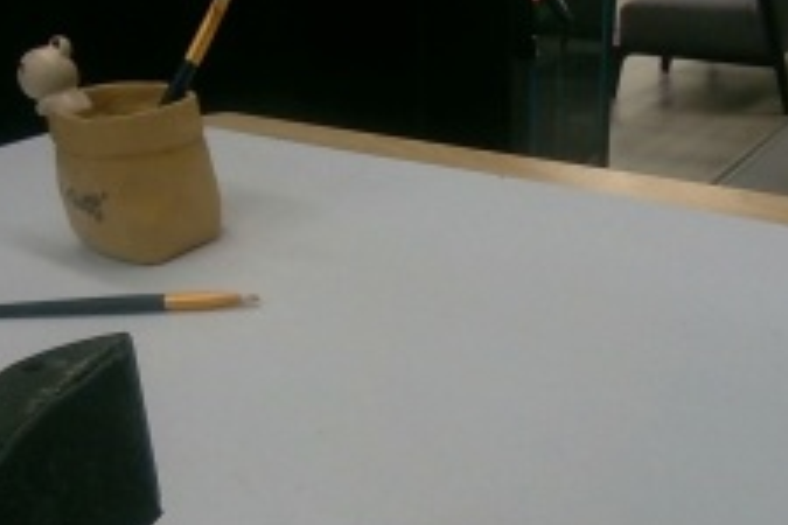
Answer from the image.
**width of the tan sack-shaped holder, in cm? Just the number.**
8

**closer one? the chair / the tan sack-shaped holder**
tan sack-shaped holder

